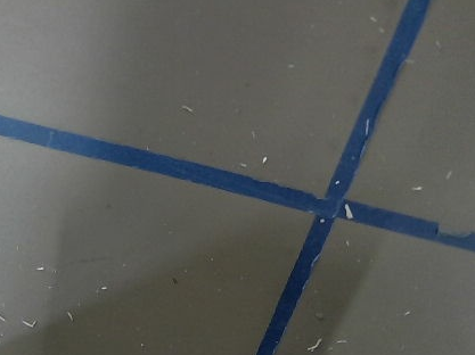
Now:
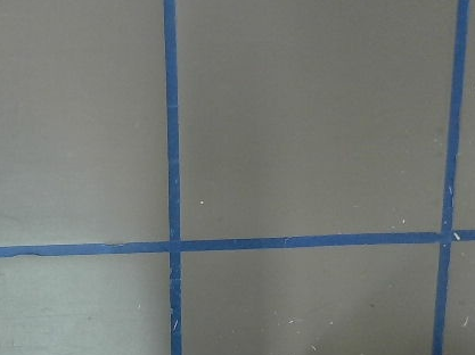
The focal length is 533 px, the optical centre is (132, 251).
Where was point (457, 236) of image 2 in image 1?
[349, 211]
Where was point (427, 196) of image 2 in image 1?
[322, 126]
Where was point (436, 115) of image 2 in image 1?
out of view
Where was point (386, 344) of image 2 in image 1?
[183, 341]
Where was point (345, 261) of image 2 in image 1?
[147, 199]
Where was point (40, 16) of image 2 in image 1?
out of view
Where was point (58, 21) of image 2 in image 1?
out of view
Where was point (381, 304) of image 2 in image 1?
[189, 282]
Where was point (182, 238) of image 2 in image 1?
out of view
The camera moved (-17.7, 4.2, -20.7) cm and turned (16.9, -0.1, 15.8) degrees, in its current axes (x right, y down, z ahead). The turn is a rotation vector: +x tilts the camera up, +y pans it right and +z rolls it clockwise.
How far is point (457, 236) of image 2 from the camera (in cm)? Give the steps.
In image 1: (349, 211)
Lens distortion: small
With the camera's turn undone = (349, 211) rotated by (-16.9, 0.1, -15.8) degrees = (354, 309)
Parallax in x = 354 - 457 = -103 px
Pixels from centre = 354 - 132 = 222 px
Depth = (focal length * move right - pixels from centre * move ahead) / parallax = (533 * (-17.7) - 222 * (-20.7)) / (-103) = (-9434.1 - (-4595.4)) / (-103) = -4838.7 / (-103) = 47.0 cm
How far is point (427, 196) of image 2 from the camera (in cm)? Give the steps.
In image 1: (322, 126)
Lens distortion: small
With the camera's turn undone = (322, 126) rotated by (-16.9, 0.1, -15.8) degrees = (297, 238)
Parallax in x = 297 - 427 = -130 px
Pixels from centre = 297 - 132 = 165 px
Depth = (focal length * move right - pixels from centre * move ahead) / parallax = (533 * (-17.7) - 165 * (-20.7)) / (-130) = (-9434.1 - (-3415.5)) / (-130) = -6018.6 / (-130) = 46.3 cm
